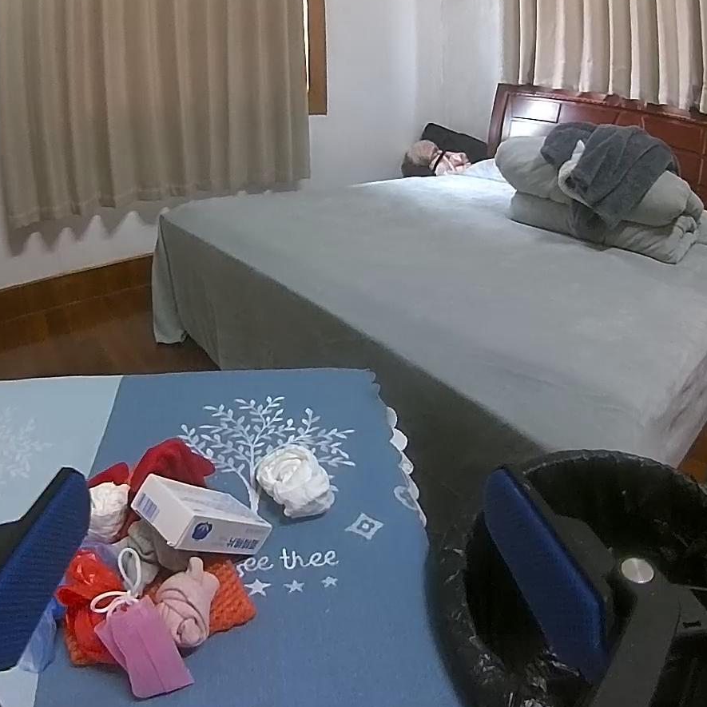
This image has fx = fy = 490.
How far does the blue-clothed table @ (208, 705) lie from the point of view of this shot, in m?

0.251 m

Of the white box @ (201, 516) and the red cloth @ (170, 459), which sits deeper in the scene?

the red cloth

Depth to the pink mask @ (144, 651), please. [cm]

23.8 cm

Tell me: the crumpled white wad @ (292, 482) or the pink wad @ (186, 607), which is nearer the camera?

the pink wad

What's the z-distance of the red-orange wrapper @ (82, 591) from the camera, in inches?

10.3 in

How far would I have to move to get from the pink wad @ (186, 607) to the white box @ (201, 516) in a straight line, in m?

0.064 m

